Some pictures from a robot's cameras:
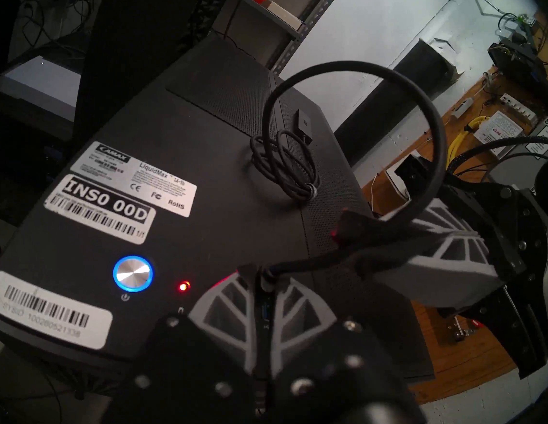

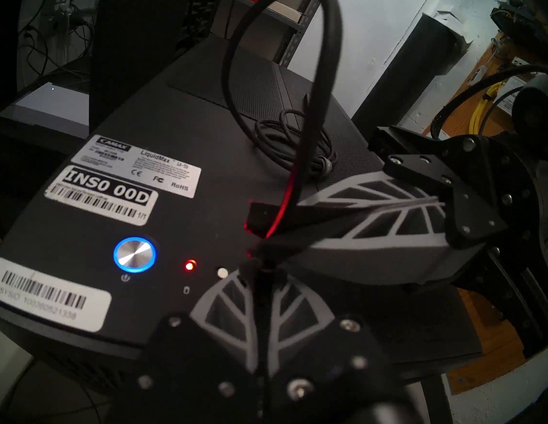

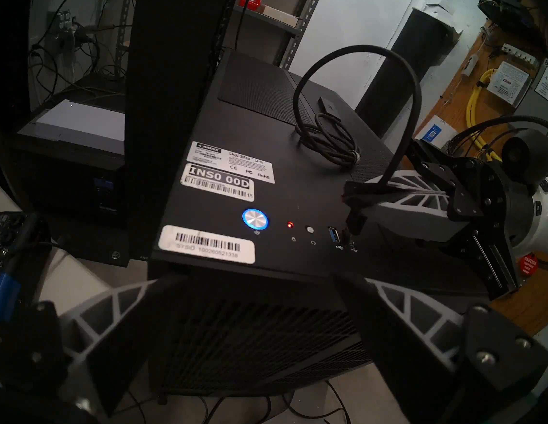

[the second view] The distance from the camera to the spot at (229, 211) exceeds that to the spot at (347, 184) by 4.4 centimeters.
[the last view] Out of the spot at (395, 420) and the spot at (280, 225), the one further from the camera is the spot at (395, 420).
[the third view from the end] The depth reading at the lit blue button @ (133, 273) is 9.9 centimeters.
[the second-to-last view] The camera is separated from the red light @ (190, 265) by 10.5 centimeters.
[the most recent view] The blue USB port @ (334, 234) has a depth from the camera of 17.3 centimeters.
